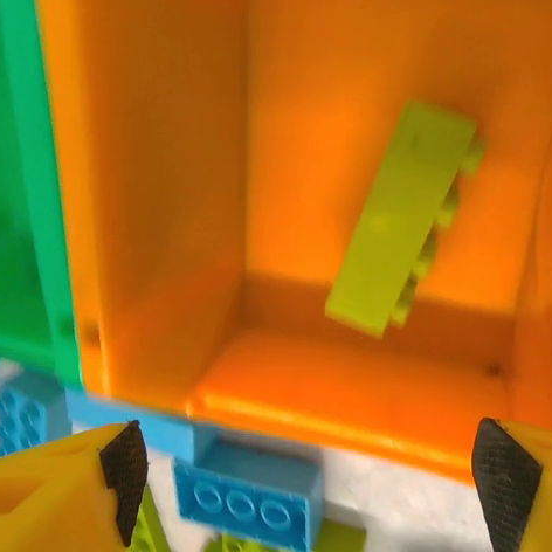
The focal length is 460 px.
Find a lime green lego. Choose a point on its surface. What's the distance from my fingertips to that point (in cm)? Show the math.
Where the fingertips would meet: pixel (308, 446), depth ≈ 9.3 cm
Lime green lego: pixel (407, 219), depth ≈ 12.6 cm
Forward = object depth - fingertip depth = 12.6 - 9.3 = 3.3 cm
Right of the fingertips ≈ 2.8 cm
Down from the fingertips ≈ -5.0 cm
Straight-line distance = √(forward² + right² + down²) = √(3.3² + 2.8² + (-5.0)²) = 6.6 cm
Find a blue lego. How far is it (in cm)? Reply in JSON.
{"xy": [246, 494], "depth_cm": 19.4}
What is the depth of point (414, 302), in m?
0.161
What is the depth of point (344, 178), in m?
0.157
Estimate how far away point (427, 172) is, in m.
0.121
